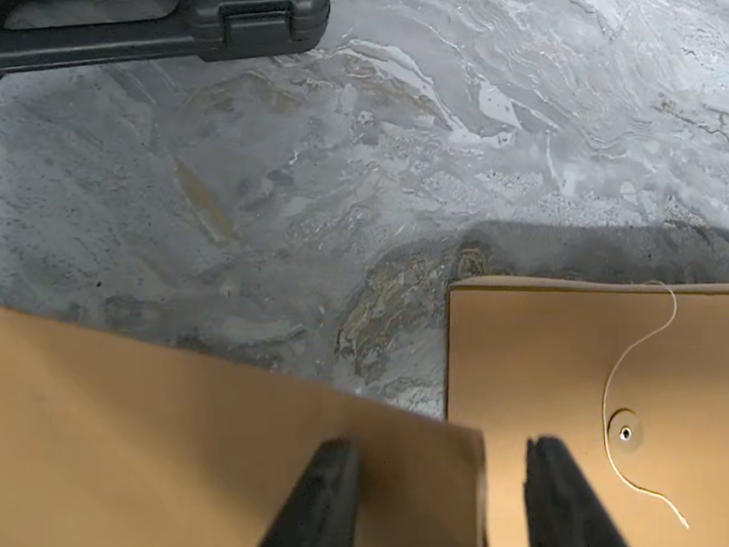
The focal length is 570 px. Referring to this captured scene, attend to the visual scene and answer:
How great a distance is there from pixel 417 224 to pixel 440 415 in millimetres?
103

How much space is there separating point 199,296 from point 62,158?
3.79 inches

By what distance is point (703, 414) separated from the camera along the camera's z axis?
370mm

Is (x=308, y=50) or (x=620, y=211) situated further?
(x=620, y=211)

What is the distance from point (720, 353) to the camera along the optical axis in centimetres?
37.2

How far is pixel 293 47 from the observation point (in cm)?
31.5

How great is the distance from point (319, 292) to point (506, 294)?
113 mm

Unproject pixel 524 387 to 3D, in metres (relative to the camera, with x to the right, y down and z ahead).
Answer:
(0.098, 0.062, 0.353)

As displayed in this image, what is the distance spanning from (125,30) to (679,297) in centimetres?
36.0

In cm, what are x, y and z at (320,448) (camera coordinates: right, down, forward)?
(-0.6, 2.5, 9.9)

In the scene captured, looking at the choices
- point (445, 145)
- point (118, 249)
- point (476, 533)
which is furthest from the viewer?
point (445, 145)

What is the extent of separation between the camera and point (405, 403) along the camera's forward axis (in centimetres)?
34.3

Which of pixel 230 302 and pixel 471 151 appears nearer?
pixel 230 302

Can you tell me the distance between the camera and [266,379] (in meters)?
0.11

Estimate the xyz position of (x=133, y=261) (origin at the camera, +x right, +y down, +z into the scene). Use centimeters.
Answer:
(-11.6, -0.9, 32.2)

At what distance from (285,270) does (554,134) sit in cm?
19.0

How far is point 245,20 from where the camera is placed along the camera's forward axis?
274 millimetres

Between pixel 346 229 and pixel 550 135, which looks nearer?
pixel 346 229

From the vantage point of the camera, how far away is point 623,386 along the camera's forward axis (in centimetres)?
36.4

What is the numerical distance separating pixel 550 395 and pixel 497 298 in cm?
6.3

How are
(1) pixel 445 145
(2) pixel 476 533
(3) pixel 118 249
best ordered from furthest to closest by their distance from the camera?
(1) pixel 445 145
(3) pixel 118 249
(2) pixel 476 533

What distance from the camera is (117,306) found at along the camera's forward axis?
12.63 inches

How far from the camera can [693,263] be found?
0.38 m
